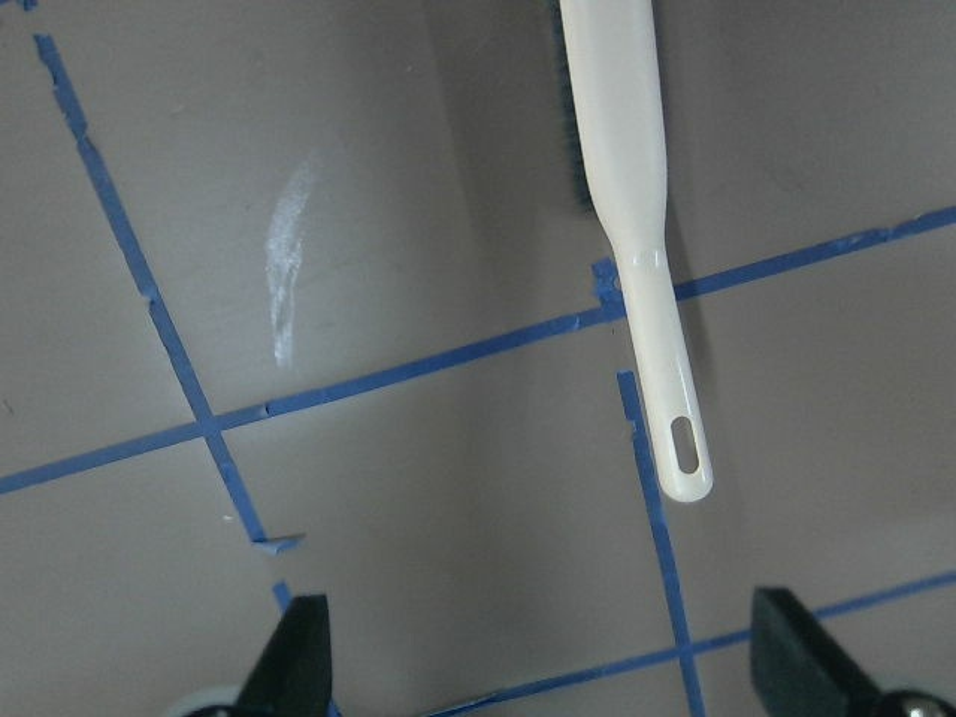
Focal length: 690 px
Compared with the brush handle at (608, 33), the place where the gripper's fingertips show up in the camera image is lower.
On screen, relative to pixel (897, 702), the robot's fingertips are higher.
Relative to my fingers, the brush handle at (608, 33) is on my right.
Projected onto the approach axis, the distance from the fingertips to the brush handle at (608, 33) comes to 15.8 cm.
